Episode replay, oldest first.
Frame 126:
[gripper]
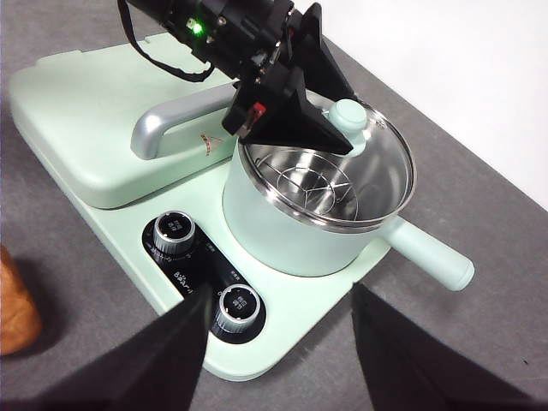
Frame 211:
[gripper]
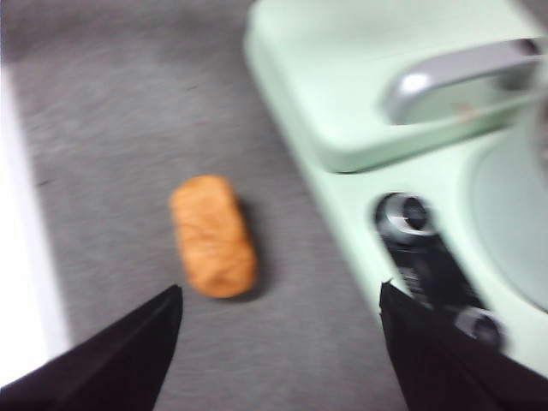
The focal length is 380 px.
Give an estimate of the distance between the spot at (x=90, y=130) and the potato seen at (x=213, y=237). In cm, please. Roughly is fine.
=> 17cm
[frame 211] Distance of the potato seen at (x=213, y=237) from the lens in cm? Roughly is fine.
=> 27cm
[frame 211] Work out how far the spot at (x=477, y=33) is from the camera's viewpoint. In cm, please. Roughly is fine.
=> 33cm
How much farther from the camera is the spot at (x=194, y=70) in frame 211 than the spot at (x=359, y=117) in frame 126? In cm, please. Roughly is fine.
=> 10cm
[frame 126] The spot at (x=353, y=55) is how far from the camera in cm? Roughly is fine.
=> 75cm
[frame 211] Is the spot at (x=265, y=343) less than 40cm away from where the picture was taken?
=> Yes
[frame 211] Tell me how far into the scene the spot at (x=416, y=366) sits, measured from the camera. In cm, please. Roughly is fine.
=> 10cm
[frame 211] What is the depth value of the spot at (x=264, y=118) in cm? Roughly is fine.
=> 38cm
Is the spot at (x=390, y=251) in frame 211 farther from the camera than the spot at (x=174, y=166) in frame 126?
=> No
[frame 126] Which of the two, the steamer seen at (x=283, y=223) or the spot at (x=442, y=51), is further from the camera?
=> The spot at (x=442, y=51)
